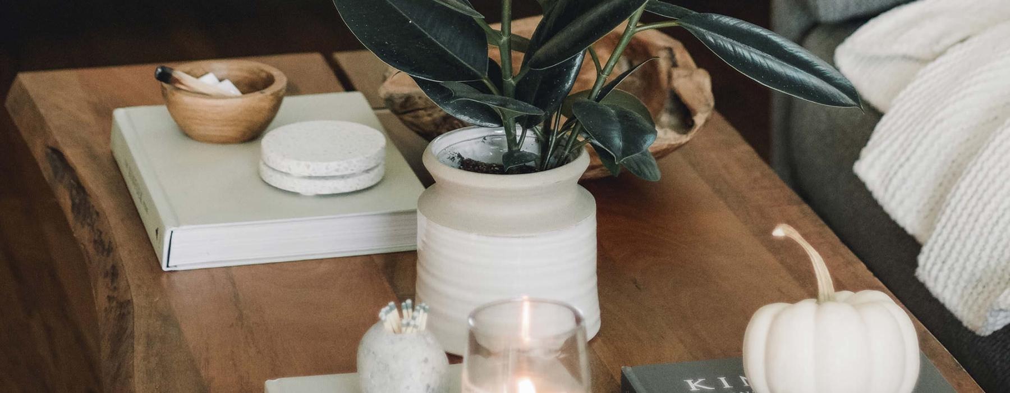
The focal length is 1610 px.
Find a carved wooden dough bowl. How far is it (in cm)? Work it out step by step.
Position in the image: (648, 83)
Edge pixels: (379, 95), (709, 86)
Apparent size = sqrt((709 - 379)**2 + (95 - 86)**2) = 330 px
Actual size ~ 32.4 cm
Distance from the camera = focal length * actual size / apparent size = 1610 * 32.4 / 330 = 158.1 cm
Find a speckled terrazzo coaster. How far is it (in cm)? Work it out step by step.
Position in the image: (321, 181)
Edge pixels: (262, 180), (381, 179)
Apparent size = sqrt((381 - 262)**2 + (180 - 179)**2) = 119 px
Actual size ~ 10.6 cm
Distance from the camera = focal length * actual size / apparent size = 1610 * 10.6 / 119 = 143.4 cm
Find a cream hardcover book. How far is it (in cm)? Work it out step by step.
Position in the image: (247, 207)
Edge pixels: (123, 177), (414, 210)
Apparent size = sqrt((414 - 123)**2 + (210 - 177)**2) = 293 px
Actual size ~ 25.9 cm
Distance from the camera = focal length * actual size / apparent size = 1610 * 25.9 / 293 = 142.3 cm
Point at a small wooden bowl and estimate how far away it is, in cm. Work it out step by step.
Position in the image: (227, 108)
Edge pixels: (169, 112), (286, 90)
Apparent size = sqrt((286 - 169)**2 + (112 - 90)**2) = 119 px
Actual size ~ 11.3 cm
Distance from the camera = focal length * actual size / apparent size = 1610 * 11.3 / 119 = 152.9 cm
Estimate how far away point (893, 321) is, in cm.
114.9
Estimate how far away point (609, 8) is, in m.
1.120
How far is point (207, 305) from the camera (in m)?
1.330
